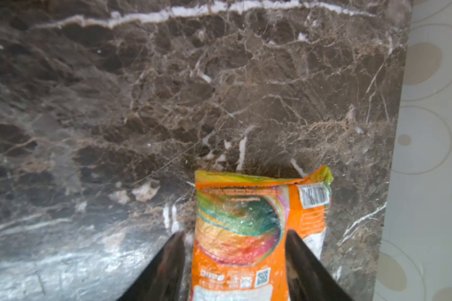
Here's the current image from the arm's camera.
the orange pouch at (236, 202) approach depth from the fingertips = 2.5 centimeters
